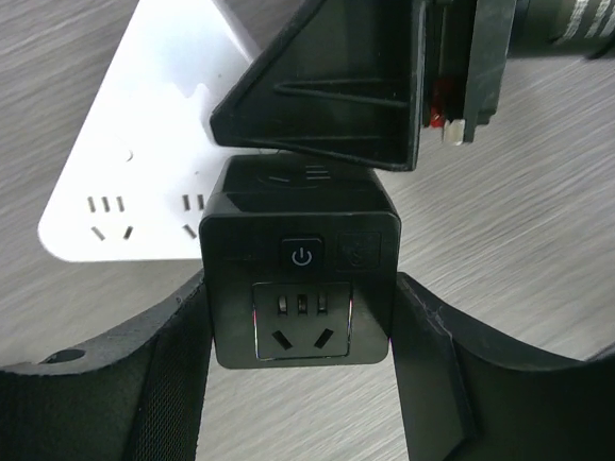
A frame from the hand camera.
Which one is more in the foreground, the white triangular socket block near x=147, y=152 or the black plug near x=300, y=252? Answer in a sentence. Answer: Of the white triangular socket block near x=147, y=152 and the black plug near x=300, y=252, nearest the camera position is the black plug.
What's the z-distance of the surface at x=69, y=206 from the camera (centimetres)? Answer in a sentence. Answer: The distance between the lens and the surface at x=69, y=206 is 17.7 cm.
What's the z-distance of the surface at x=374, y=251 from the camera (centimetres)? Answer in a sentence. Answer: The camera is separated from the surface at x=374, y=251 by 12.3 cm.
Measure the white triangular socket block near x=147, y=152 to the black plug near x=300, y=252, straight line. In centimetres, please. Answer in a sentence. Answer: Going straight from the white triangular socket block near x=147, y=152 to the black plug near x=300, y=252 covers 8.8 cm.
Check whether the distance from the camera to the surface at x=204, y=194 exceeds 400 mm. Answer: No
